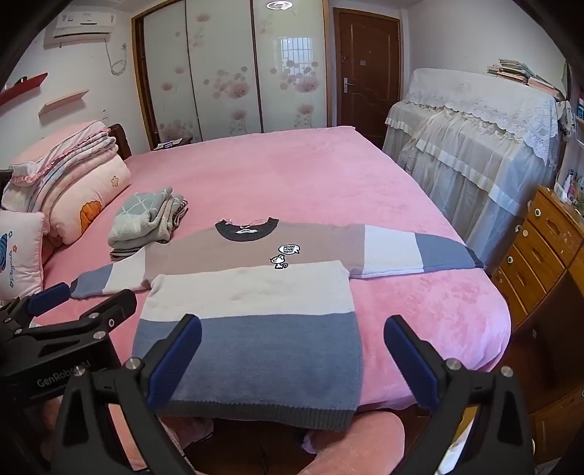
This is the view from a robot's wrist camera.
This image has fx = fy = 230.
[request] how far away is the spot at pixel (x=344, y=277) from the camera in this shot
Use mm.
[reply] 451
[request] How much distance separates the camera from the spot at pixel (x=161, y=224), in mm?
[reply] 563
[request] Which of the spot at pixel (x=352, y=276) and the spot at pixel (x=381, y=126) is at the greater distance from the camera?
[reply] spot at pixel (x=381, y=126)
